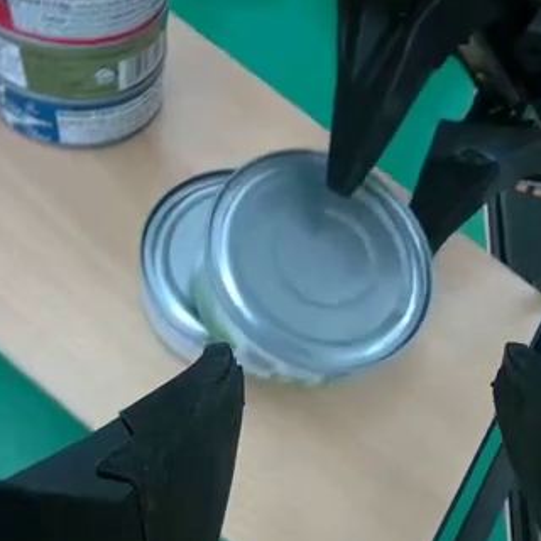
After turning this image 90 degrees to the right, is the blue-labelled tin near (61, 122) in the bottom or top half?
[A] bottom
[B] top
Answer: B
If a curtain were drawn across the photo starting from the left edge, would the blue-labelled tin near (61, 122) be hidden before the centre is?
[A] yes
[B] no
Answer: A
